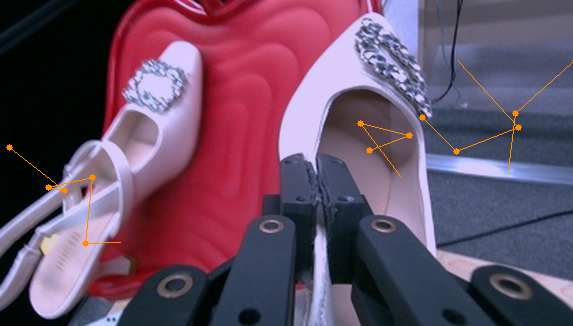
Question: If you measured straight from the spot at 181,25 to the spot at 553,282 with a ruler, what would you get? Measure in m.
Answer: 0.581

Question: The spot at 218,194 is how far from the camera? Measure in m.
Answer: 0.251

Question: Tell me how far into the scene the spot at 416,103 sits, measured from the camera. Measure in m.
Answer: 0.154

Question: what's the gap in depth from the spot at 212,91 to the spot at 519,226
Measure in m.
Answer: 0.812

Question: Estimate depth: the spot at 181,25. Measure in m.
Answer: 0.280

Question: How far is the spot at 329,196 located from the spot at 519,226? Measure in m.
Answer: 1.308

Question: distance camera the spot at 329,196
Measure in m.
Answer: 0.085

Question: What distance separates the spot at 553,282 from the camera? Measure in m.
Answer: 0.419

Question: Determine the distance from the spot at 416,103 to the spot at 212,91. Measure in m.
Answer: 0.171

